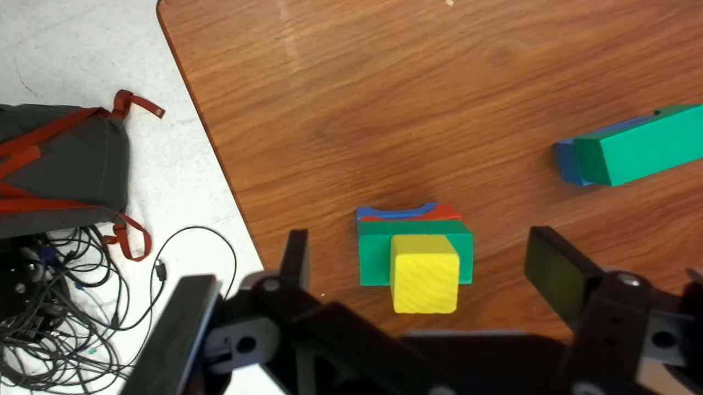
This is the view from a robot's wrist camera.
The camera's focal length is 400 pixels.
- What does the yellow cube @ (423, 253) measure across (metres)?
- 0.031 metres
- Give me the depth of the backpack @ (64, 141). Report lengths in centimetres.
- 90.5 centimetres
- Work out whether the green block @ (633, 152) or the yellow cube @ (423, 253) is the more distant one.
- the green block
